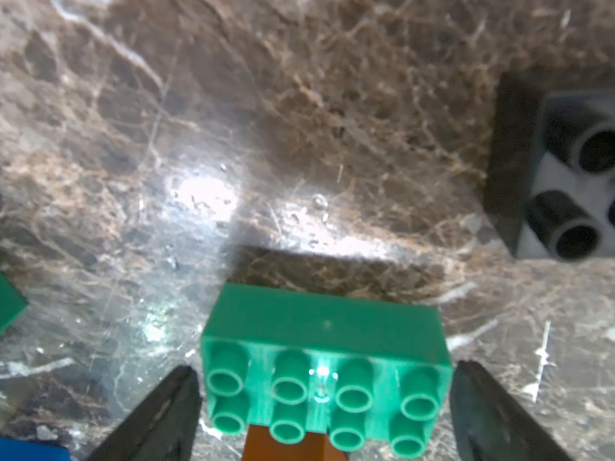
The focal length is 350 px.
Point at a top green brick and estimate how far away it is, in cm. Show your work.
Pixel: (333, 365)
Edge pixels: (203, 357), (448, 386)
Apparent size = √((448 - 203)² + (386 - 357)²) = 247 px
Actual size ≈ 6.3 cm
Distance = focal length × actual size / apparent size = 350 × 6.3 / 247 = 8.9 cm
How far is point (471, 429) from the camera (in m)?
0.084
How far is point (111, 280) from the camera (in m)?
0.106
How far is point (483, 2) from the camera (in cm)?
6.8
